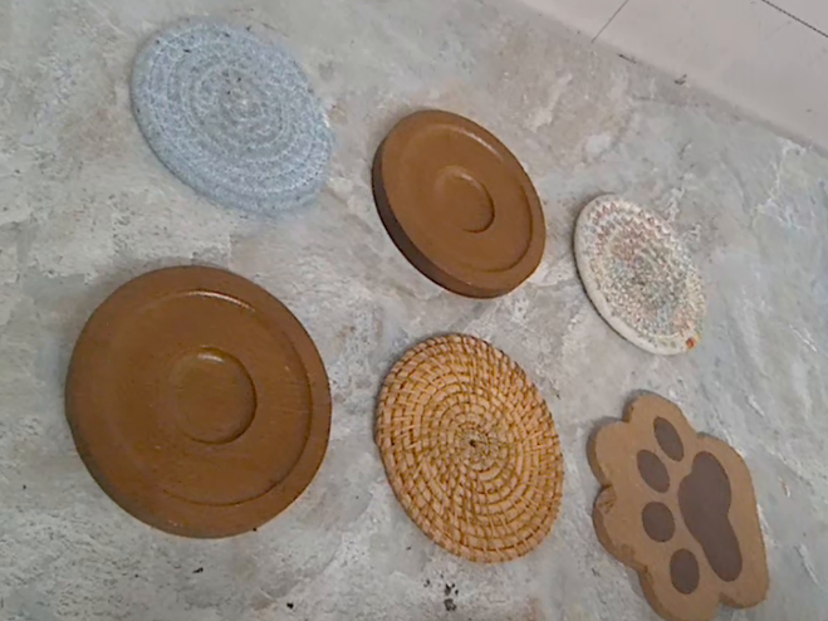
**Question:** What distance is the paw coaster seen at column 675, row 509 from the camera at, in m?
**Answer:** It's about 0.463 m away.

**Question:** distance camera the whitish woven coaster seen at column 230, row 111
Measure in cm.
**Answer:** 42.6 cm.

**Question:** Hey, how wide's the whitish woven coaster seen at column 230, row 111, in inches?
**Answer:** Somewhere near 4.0 in.

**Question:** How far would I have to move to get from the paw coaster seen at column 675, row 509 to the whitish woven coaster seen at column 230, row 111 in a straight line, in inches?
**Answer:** Best guess: 12.2 in.

